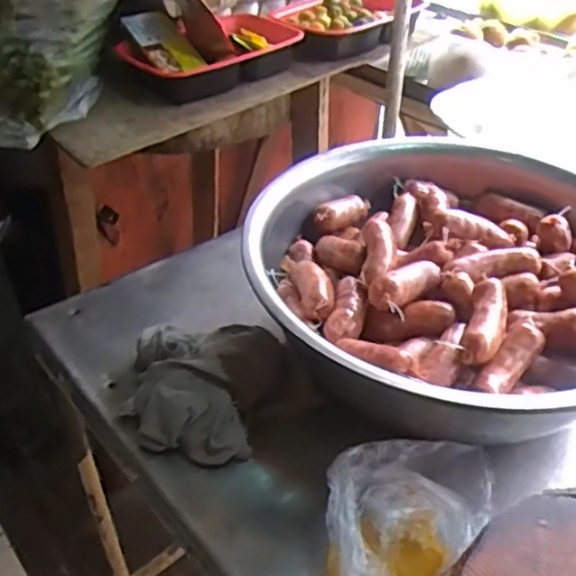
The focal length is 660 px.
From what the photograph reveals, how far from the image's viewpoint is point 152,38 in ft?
2.569

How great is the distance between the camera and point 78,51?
0.662 meters

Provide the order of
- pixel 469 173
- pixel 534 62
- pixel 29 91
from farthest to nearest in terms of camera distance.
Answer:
pixel 534 62 → pixel 469 173 → pixel 29 91

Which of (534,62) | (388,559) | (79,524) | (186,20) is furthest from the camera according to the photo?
(79,524)

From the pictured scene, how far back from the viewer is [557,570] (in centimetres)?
35.8

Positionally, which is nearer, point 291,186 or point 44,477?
point 291,186

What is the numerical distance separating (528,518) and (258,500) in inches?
8.15

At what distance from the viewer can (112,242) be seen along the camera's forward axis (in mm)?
1233

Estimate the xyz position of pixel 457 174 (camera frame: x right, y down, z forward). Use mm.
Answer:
(189, -127, 740)

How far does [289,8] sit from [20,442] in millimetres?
958

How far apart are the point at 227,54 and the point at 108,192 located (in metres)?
0.516

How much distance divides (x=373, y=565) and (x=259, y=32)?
2.174 feet

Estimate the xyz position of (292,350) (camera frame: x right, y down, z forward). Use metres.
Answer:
(0.004, 0.057, 0.596)

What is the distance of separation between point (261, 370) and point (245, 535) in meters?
0.147

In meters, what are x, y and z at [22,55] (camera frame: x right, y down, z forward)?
(-0.251, -0.219, 0.614)

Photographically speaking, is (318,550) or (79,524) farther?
(79,524)

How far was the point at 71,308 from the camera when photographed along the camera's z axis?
67.4 cm

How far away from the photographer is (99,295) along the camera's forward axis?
69.4 cm

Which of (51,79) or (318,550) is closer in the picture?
(318,550)

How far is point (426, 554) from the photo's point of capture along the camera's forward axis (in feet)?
1.569

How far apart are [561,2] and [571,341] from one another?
111.6cm

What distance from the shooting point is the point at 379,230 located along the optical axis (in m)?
0.596

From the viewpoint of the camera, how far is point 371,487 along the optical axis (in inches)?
19.10
